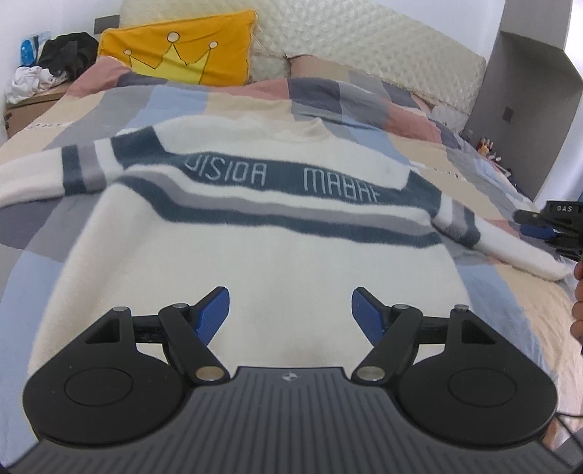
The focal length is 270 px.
Prompt: How much more distant than the sweater at (x=262, y=233) is the yellow crown pillow at (x=179, y=47)?
Response: 44.9 cm

Prompt: How far away from the viewer does pixel (x=501, y=234) sit?
Response: 44.4 cm

Prompt: Is it pixel (x=142, y=249) or the patchwork duvet at (x=226, y=106) that's farther from the camera?
Response: the patchwork duvet at (x=226, y=106)

Prompt: Taking 71 cm as the threshold, is pixel (x=514, y=170) beyond it from the camera?
Response: yes

Prompt: Along the viewing direction, how far away is the quilted headboard at (x=364, y=43)?
Response: 96.2 cm

Prompt: Pixel (x=301, y=147) and pixel (x=282, y=20): how much farther off is the second one?
Response: 35.7 cm

